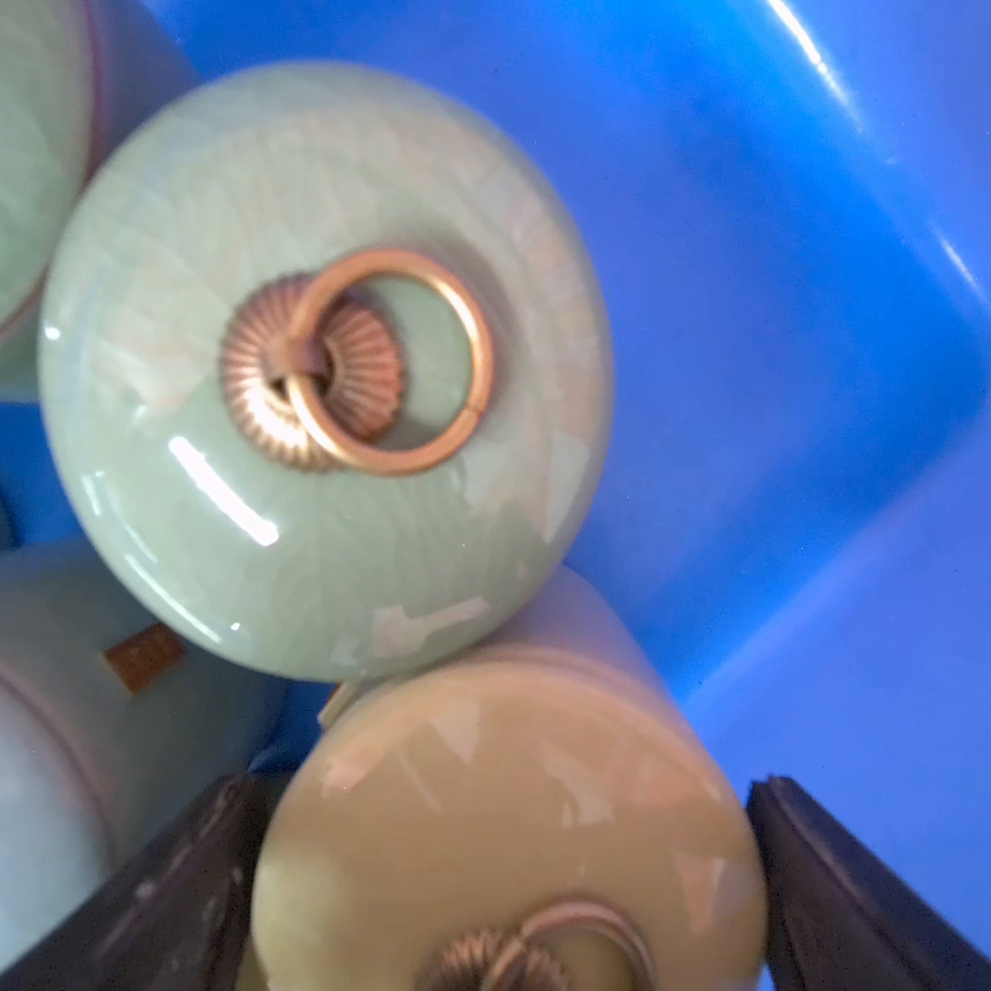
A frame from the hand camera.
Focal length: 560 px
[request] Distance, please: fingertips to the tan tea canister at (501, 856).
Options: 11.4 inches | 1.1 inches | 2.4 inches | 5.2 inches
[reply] 1.1 inches
